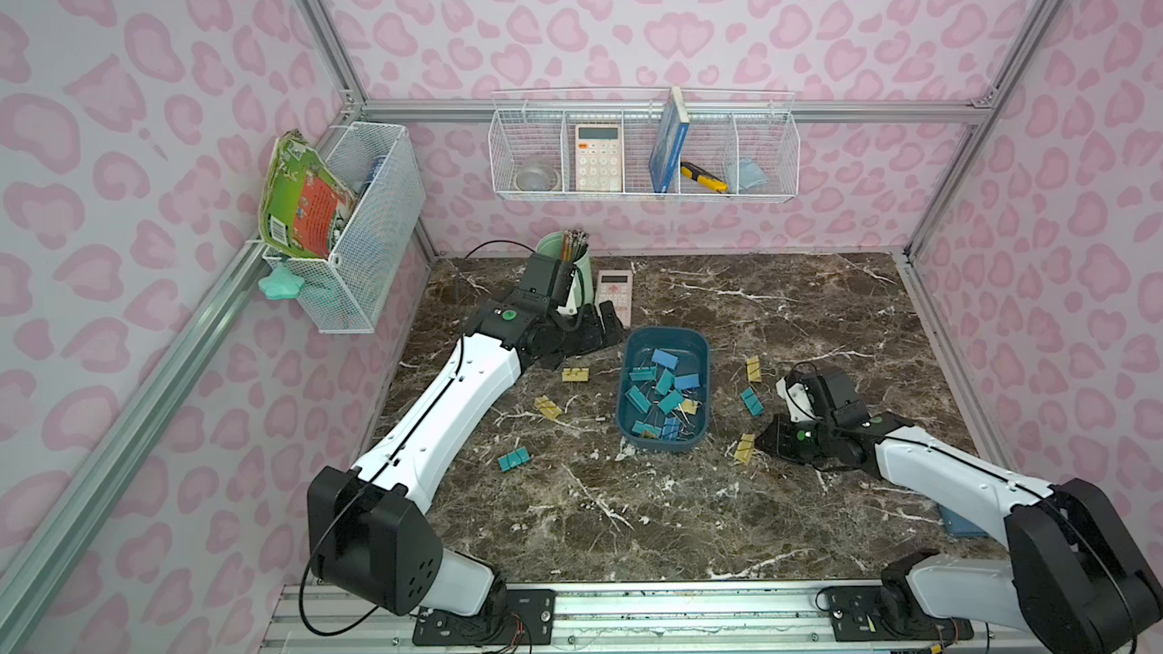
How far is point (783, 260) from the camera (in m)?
1.222
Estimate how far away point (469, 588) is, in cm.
60.6
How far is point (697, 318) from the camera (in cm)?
111.0
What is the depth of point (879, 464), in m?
0.621
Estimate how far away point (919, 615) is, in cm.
63.3
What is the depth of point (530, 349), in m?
0.573
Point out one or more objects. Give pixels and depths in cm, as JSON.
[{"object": "teal binder clip", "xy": [756, 406], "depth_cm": 95.9}]
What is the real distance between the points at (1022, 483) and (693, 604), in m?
0.496
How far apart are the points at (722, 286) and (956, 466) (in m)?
0.681
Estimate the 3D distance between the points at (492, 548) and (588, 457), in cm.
20.7
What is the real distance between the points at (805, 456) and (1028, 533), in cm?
36.5
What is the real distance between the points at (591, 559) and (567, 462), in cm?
16.6
